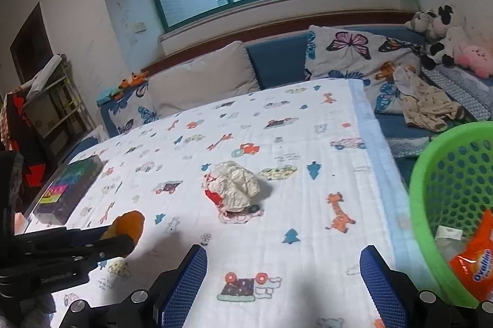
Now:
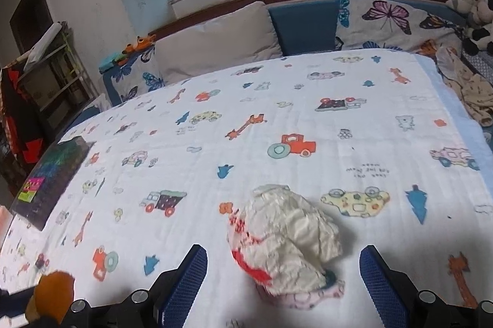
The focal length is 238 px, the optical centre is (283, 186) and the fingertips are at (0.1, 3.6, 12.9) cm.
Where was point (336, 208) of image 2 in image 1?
[264, 177]
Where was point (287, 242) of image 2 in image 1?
[228, 179]
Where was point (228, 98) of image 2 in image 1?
[209, 125]
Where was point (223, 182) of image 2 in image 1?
[204, 172]
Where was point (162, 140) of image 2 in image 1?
[164, 155]
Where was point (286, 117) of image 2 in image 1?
[245, 134]
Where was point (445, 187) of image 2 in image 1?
[335, 160]
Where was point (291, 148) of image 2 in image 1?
[245, 151]
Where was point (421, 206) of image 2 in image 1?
[315, 171]
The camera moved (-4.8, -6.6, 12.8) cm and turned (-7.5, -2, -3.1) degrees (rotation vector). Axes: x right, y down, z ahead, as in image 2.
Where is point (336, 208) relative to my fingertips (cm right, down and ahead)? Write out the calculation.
Match in image 1: (264, 177)
Lens distortion: small
Corrected for the turn = (264, 177) rotated by (7.5, 2, 3.1) degrees = (274, 145)
Shift in y = 145 - 208 = -63 px
Pixels from centre = 145 - 186 = -41 px
Depth = (focal length * move down - pixels from centre * move ahead) / shift = (238 * (-6.6) - (-41) * 12.8) / (-63) = (-1570.8 - (-524.8)) / (-63) = -1046 / (-63) = 16.6 cm
Right of the camera = (x - centre x) * depth / focal length = (336 - 283) * 16.6 / 238 = 3.7 cm
Down from the camera = (y - centre y) * depth / focal length = (208 - 186) * 16.6 / 238 = 1.5 cm
From the fingertips = (right, down, depth) - fingertips = (3.7, 1.5, 16.6) - (0.1, 3.6, 12.9) = (3.6, -2.1, 3.7) cm
Between the fingers? no
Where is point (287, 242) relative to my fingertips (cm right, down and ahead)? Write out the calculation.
Match in image 1: (228, 179)
Lens distortion: small
Corrected for the turn = (228, 179) rotated by (7.5, 2, 3.1) degrees = (237, 145)
Shift in y = 145 - 242 = -97 px
Pixels from centre = 145 - 186 = -41 px
Depth = (focal length * move down - pixels from centre * move ahead) / shift = (238 * (-6.6) - (-41) * 12.8) / (-97) = (-1570.8 - (-524.8)) / (-97) = -1046 / (-97) = 10.8 cm
Right of the camera = (x - centre x) * depth / focal length = (287 - 283) * 10.8 / 238 = 0.2 cm
Down from the camera = (y - centre y) * depth / focal length = (242 - 186) * 10.8 / 238 = 2.5 cm
From the fingertips = (right, down, depth) - fingertips = (0.2, 2.5, 10.8) - (0.1, 3.6, 12.9) = (0.1, -1.1, -2.1) cm
Between the fingers? maybe
